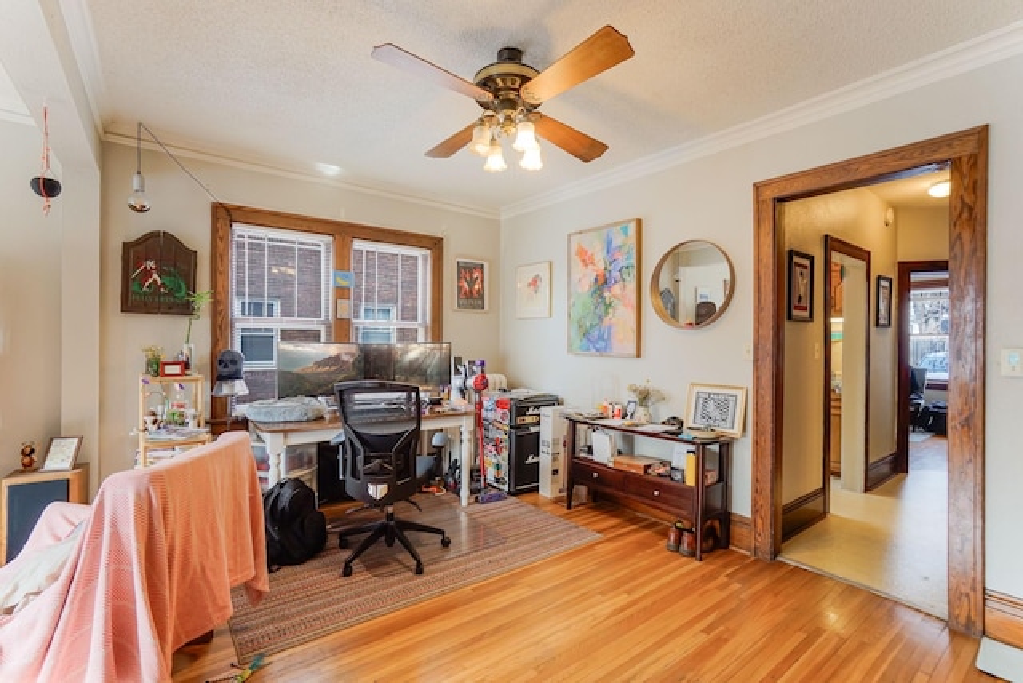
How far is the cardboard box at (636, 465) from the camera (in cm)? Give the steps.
Endpoints: (613, 463), (659, 460)
Physical size ~ 32.1 cm
Apparent size = sqrt((659 - 613)**2 + (463 - 460)**2) = 46 px
Focal length ~ 470 px
Depth = focal length * physical size / apparent size = 470 * 32.1 / 46 = 328.0 cm
